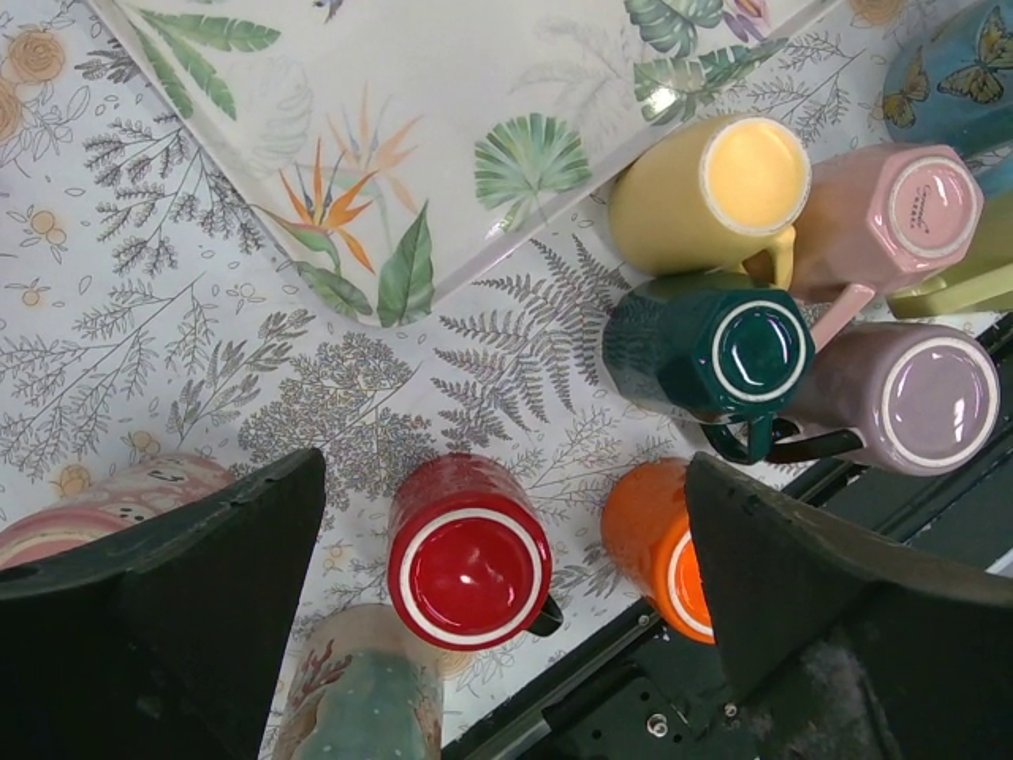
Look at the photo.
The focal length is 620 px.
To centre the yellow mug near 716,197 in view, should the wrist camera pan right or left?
right
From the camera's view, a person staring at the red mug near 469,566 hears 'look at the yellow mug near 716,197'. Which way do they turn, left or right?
right
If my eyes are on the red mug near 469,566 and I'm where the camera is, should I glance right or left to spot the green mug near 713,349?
right
